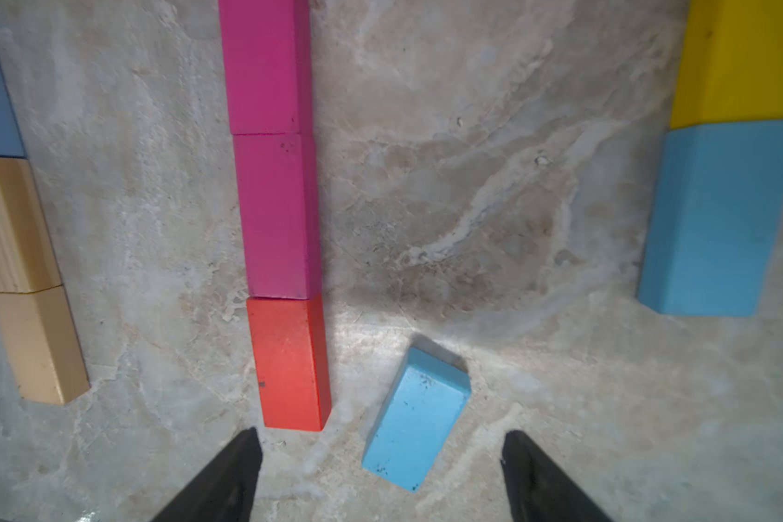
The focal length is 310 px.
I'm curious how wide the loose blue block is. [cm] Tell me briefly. Just about 3.1 cm.
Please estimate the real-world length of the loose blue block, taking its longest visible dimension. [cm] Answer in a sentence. I'd guess 6.3 cm.
